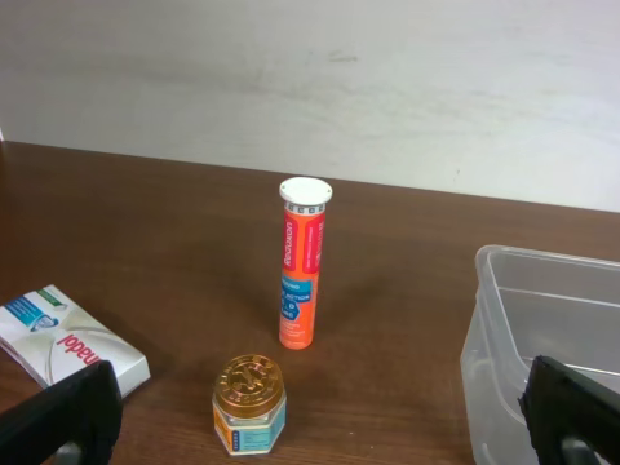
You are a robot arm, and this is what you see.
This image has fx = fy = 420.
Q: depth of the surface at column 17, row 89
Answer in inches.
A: 25.2 inches
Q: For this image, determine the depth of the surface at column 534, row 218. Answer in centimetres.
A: 56.2 centimetres
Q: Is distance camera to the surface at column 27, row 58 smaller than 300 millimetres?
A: No
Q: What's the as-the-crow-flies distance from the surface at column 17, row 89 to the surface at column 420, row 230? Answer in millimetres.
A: 624 millimetres
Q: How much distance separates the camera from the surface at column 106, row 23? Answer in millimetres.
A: 575 millimetres
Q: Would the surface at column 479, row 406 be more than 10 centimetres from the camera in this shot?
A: Yes
